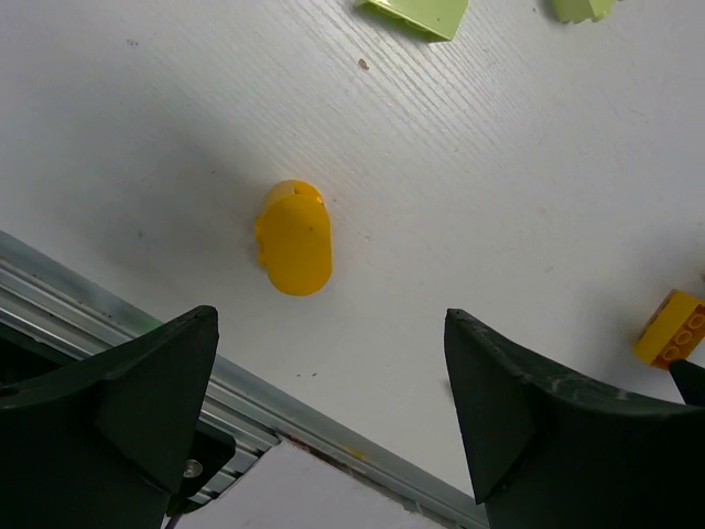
A tray lid slides in from the camera's right side. Which is hidden last: the green lego near (438,17) or the orange lego near (674,331)?
Answer: the green lego
To tow the green lego near (438,17) farther from the orange lego near (674,331), which way should the robot drag it, left or right?
Answer: left
Sliding a ruler held flat across the picture from its top edge downward, which of the orange lego near (674,331) or the green lego near (438,17) does the ruler reach first?
Answer: the green lego
If they were exactly equal in size, which would fill less of the frame: the orange lego near (674,331) or the green lego near (438,17)?
Answer: the orange lego
